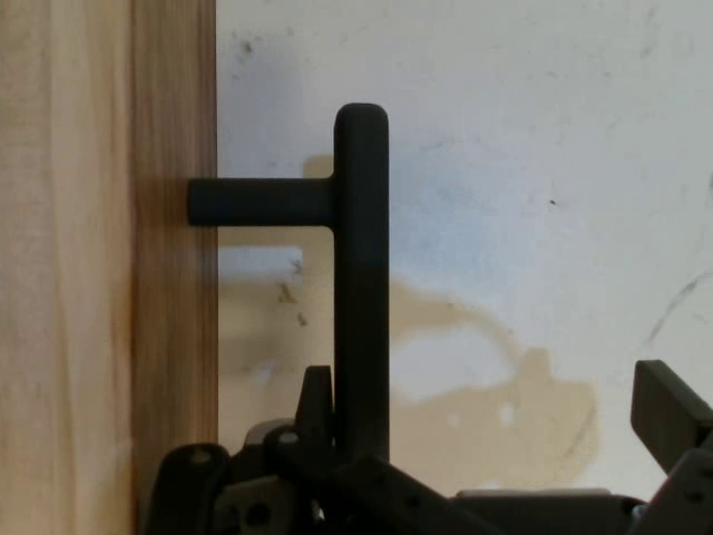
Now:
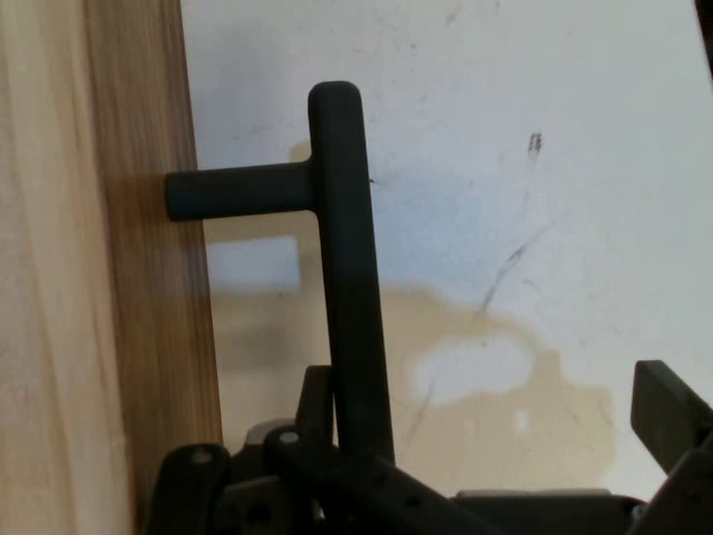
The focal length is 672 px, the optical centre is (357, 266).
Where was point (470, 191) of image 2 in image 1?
[649, 216]
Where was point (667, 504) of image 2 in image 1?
on the gripper
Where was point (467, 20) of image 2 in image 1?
[661, 50]
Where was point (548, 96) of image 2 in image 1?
out of view
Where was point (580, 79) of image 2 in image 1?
out of view
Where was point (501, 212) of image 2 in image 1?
[678, 239]
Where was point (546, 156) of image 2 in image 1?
out of view
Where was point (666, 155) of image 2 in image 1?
out of view
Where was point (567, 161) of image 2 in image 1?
out of view
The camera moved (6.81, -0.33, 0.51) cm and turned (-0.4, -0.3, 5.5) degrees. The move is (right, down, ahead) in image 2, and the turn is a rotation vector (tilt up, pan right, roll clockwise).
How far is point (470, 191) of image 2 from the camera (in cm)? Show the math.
Same point in image 1: (649, 216)
Lens distortion: small
With the camera's turn undone = (649, 216) rotated by (0.4, 0.3, -5.5) degrees = (647, 183)
Disparity in x = 647 - 470 = 177 px
Pixels from centre = 647 - 357 = 290 px
Depth = (focal length * move right - pixels from centre * move ahead) / disparity = (672 * 6.81 - 290 * 0.51) / 177 = (4576.32 - 147.9) / 177 = 4428.42 / 177 = 25.0 cm
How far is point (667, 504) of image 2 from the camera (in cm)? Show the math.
Same point in image 1: it moves with the camera, so can't triangulate
Estimated depth: about 10.1 cm
